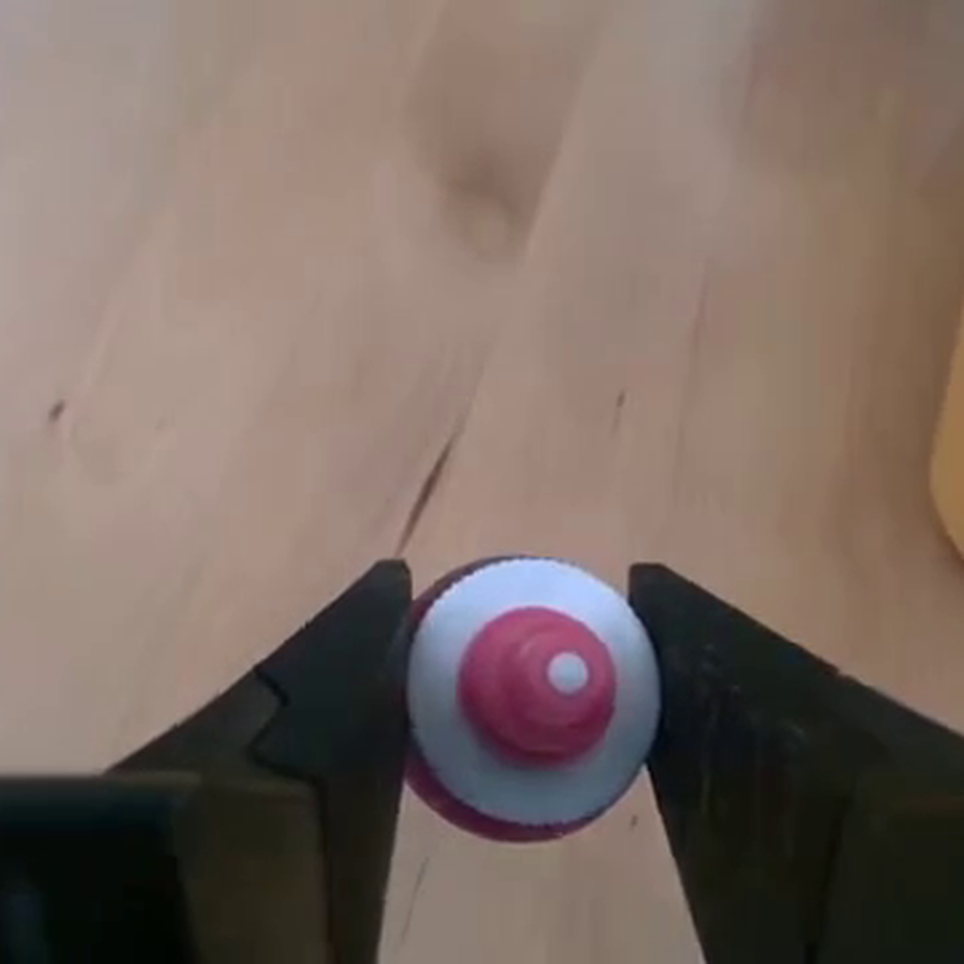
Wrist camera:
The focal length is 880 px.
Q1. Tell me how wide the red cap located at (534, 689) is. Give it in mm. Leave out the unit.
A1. 15

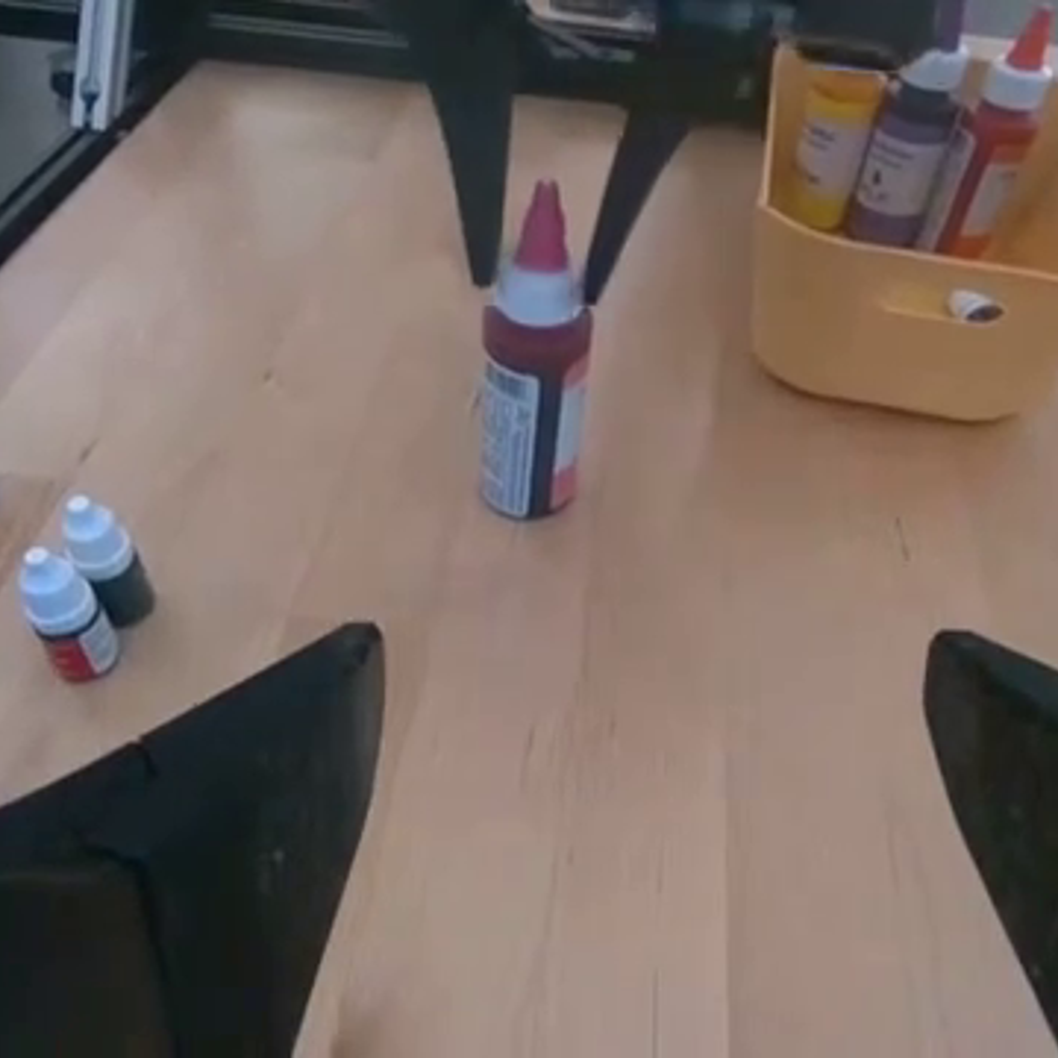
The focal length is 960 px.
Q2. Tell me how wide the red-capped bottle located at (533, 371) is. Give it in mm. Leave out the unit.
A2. 33

